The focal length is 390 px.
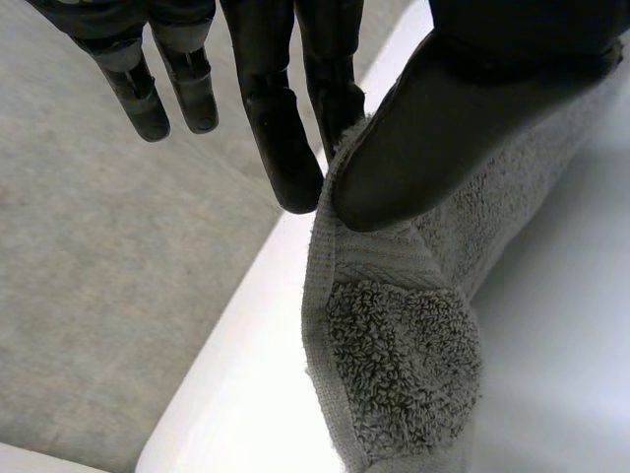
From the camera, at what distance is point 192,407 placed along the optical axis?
618mm

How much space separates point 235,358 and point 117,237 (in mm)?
291

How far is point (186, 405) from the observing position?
642mm

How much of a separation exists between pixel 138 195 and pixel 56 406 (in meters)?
0.37

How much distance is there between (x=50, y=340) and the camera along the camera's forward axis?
0.62m

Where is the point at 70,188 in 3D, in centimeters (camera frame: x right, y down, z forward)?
(-39.8, -8.3, 62.2)

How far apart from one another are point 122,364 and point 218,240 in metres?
0.27

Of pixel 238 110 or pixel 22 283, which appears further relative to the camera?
pixel 238 110

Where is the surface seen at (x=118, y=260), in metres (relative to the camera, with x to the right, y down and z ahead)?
(-0.339, 0.036, 0.661)

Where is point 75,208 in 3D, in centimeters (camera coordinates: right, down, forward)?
(-39.3, -5.1, 62.6)

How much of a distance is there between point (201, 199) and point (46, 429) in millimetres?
453

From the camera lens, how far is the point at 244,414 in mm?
488

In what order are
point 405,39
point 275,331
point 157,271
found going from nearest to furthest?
1. point 275,331
2. point 157,271
3. point 405,39

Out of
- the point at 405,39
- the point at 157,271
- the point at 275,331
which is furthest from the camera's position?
the point at 405,39

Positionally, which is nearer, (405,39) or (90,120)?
(90,120)

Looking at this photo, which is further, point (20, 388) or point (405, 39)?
point (405, 39)

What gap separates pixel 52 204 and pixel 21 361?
0.25 meters

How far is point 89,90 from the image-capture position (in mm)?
630

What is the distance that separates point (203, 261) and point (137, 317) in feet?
0.49

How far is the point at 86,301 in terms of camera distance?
0.64 meters

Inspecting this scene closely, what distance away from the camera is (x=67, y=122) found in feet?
2.02

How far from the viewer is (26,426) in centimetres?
60.4

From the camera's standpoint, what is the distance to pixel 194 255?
72.6 centimetres
